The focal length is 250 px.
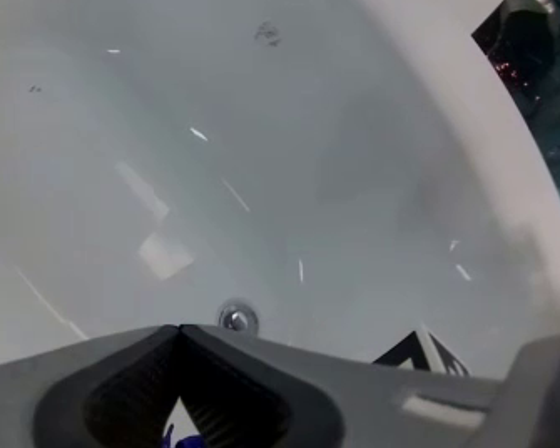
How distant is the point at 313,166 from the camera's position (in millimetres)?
421

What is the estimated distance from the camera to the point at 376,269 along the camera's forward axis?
0.43 meters

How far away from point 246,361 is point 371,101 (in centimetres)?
38.9

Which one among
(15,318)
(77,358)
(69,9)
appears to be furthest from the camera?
(69,9)

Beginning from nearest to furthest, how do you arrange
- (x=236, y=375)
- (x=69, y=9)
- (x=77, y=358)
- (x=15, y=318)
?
(x=77, y=358)
(x=236, y=375)
(x=15, y=318)
(x=69, y=9)

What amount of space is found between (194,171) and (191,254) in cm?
14.1

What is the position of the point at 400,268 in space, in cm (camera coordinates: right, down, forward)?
(19.6, 7.1, 42.4)

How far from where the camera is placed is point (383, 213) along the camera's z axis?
1.368 ft

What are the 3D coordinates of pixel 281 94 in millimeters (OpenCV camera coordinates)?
(13, -205, 386)

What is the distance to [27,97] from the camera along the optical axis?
24.4cm

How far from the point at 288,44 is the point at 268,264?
355mm

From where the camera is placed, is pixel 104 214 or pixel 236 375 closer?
pixel 236 375

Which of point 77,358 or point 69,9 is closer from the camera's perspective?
point 77,358

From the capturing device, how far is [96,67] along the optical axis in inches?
12.97

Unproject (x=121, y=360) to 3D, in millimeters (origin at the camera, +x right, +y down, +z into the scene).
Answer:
(-45, 44, 62)

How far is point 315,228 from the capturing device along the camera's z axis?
0.45 m

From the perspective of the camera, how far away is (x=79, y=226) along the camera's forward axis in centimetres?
27.0

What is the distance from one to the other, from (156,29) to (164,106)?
6.05 inches

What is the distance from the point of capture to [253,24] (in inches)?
13.39

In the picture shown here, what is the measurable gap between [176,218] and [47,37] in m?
0.47

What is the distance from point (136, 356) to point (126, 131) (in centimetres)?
39.9

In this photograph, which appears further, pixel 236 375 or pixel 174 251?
pixel 174 251

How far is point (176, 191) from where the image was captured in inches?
14.77
